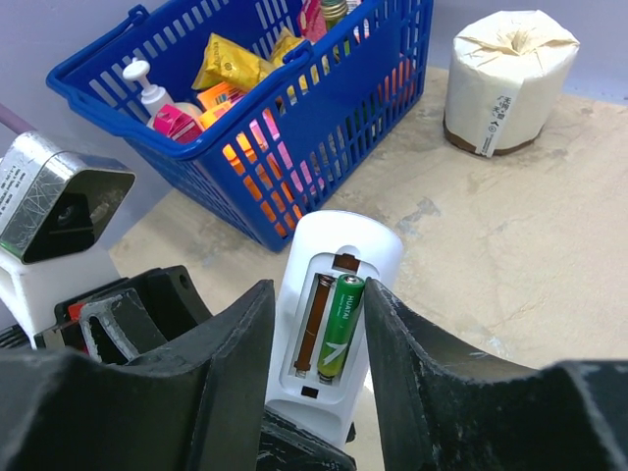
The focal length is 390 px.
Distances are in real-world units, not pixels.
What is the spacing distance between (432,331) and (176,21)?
543mm

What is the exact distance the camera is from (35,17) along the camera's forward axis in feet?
1.340

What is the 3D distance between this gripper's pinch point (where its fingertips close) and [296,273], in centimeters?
1.2

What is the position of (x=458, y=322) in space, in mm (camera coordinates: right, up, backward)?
(132, -78, -370)

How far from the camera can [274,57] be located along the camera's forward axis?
56.0 cm

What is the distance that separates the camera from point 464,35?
1.341 ft

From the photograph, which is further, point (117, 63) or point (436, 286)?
point (117, 63)

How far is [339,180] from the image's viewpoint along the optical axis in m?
0.489

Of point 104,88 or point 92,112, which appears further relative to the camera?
point 104,88

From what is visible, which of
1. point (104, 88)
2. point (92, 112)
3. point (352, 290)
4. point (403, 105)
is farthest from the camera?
point (403, 105)

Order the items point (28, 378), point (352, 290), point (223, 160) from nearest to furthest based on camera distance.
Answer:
1. point (28, 378)
2. point (352, 290)
3. point (223, 160)

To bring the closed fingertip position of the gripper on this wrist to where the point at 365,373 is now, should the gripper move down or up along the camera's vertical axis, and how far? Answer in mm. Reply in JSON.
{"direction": "down", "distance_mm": 39}

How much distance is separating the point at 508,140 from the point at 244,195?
307mm

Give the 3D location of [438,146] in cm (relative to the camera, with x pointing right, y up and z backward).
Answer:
(15.2, 12.4, -50.2)

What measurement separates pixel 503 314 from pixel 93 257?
341 millimetres

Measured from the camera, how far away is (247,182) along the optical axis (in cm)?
36.3

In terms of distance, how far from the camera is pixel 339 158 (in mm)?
462

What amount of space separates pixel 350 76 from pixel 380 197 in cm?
14.8

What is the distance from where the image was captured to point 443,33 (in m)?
0.586

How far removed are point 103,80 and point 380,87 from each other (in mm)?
329

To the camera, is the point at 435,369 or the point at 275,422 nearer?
the point at 435,369

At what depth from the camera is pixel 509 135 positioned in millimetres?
435

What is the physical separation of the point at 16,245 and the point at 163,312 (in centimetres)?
6.8

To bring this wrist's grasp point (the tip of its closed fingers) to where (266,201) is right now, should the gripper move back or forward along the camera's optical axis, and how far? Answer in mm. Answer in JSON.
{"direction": "forward", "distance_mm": 242}

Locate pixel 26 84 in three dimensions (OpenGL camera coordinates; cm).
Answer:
(-32.9, 17.5, -42.5)

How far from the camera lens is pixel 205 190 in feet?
1.324

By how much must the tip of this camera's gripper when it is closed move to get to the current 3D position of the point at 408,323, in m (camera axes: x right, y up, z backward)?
(0.023, -0.003, 0.052)
